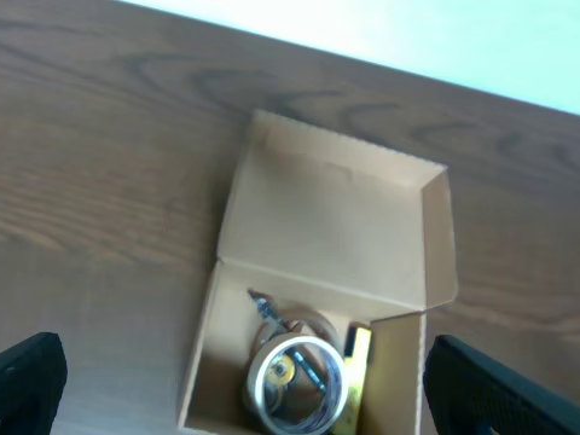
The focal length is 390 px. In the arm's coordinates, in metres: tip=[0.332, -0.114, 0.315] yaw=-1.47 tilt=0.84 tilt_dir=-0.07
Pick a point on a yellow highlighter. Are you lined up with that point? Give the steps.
Yellow highlighter: at (358, 336)
Where the gripper would land, going straight down: (178, 364)
Offset right in the picture ≈ 0.185 m
Offset up in the picture ≈ 0.031 m
Picture right, in the arm's axes = (cos(yaw), sin(yaw)) = (cos(-1.47), sin(-1.47)) = (0.101, -0.995)
Picture up, in the arm's axes = (-sin(yaw), cos(yaw)) = (0.995, 0.101)
Move = offset right × picture right + offset up × picture up = 0.185 × (0.101, -0.995) + 0.031 × (0.995, 0.101) = (0.050, -0.181) m
New position = tip + move = (0.332, -0.114) + (0.050, -0.181) = (0.382, -0.295) m
Length of the move = √(0.050² + (-0.181)²) = 0.188 m
Lined up (within 0.02 m)? 0.188 ≥ 0.02, so no
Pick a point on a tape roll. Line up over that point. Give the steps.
Tape roll: at (334, 390)
Where the gripper would land, going straight down: (178, 364)
Offset right in the picture ≈ 0.145 m
Offset up in the picture ≈ -0.022 m
Picture right, in the arm's axes = (cos(yaw), sin(yaw)) = (cos(-1.47), sin(-1.47)) = (0.101, -0.995)
Picture up, in the arm's axes = (-sin(yaw), cos(yaw)) = (0.995, 0.101)
Move = offset right × picture right + offset up × picture up = 0.145 × (0.101, -0.995) + (-0.022) × (0.995, 0.101) = (-0.007, -0.146) m
New position = tip + move = (0.332, -0.114) + (-0.007, -0.146) = (0.325, -0.260) m
Length of the move = √((-0.007)² + (-0.146)²) = 0.146 m
Lined up before moving (within 0.02 m)? 0.146 ≥ 0.02, so no
